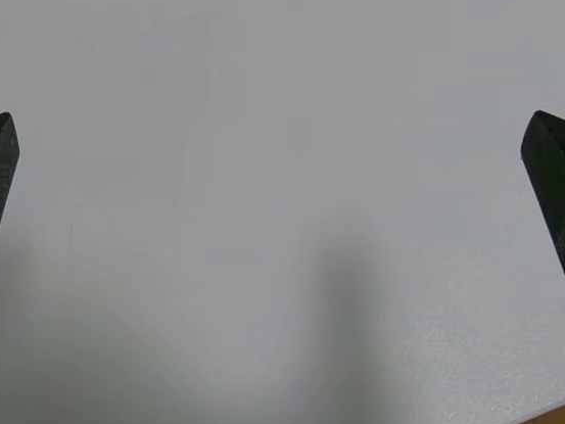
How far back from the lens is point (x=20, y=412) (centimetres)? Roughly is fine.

18 cm

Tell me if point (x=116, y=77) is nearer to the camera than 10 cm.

No

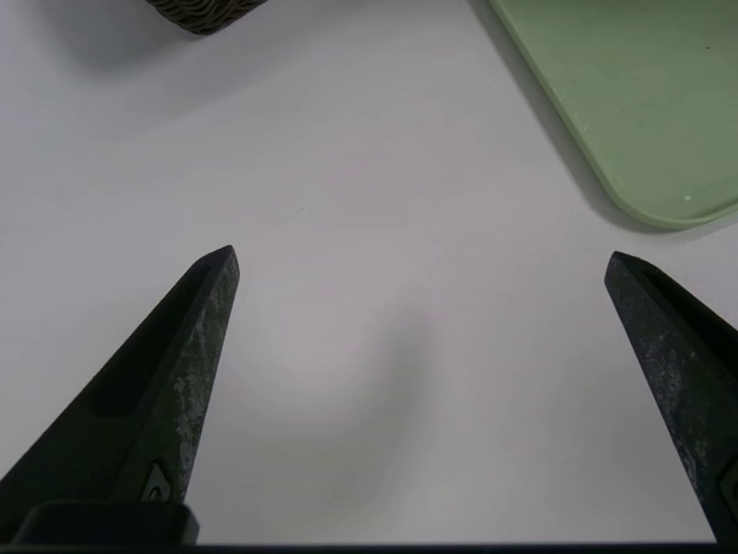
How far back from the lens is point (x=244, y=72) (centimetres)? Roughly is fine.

30 cm

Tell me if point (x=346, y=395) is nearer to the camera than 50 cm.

Yes

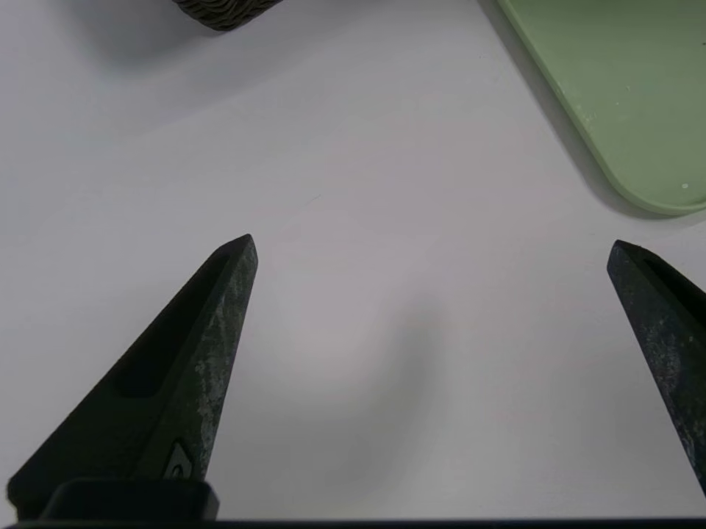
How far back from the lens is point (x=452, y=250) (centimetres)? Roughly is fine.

24 cm

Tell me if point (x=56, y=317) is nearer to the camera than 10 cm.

No

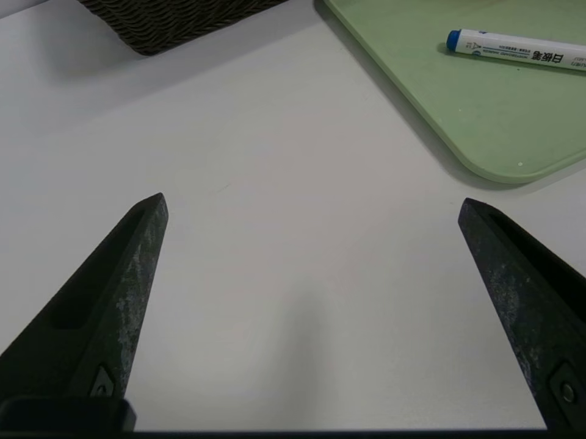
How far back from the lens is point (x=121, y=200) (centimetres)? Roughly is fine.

28 cm

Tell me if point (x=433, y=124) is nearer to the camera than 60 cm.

Yes

